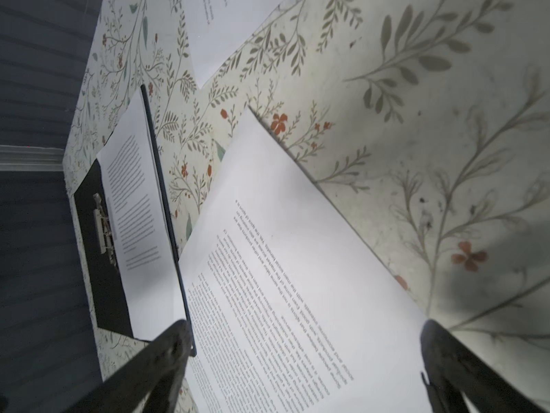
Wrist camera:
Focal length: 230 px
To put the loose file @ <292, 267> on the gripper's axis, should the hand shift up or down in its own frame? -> down
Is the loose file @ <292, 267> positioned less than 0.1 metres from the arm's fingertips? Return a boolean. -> true
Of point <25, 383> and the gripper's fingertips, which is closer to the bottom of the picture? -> point <25, 383>
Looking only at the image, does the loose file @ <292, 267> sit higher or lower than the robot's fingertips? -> higher
